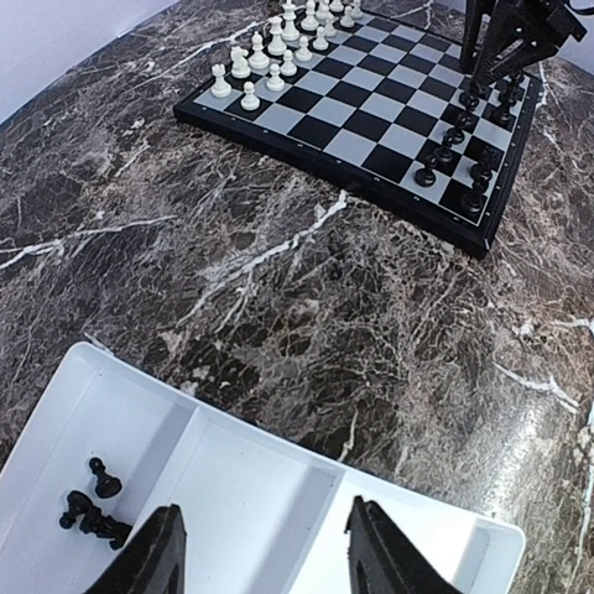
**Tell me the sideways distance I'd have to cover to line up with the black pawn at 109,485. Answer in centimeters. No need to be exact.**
Probably 8 cm to the left.

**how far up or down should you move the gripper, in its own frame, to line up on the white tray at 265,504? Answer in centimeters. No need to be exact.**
Shift 10 cm down.

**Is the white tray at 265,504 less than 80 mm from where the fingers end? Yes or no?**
No

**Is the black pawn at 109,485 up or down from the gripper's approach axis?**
Move the gripper down.

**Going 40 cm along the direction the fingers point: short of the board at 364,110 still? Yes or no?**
No

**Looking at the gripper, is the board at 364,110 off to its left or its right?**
Right, I think.

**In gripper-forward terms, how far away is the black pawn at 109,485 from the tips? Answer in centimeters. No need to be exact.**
9 cm forward.

